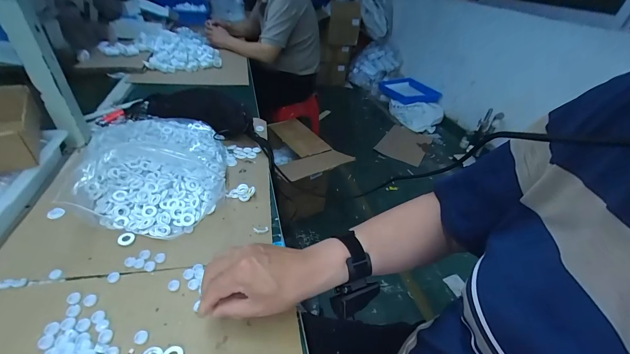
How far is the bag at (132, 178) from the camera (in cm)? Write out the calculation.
Edge pixels: (60, 191), (225, 191)
Actual span ≈ 33.1 cm
Span in pixels = 225 − 60 = 165 px
Focal length ≈ 280 px
Distance from the camera = focal length × actual span / span in pixels = 280 × 33.1 / 165 = 56.2 cm
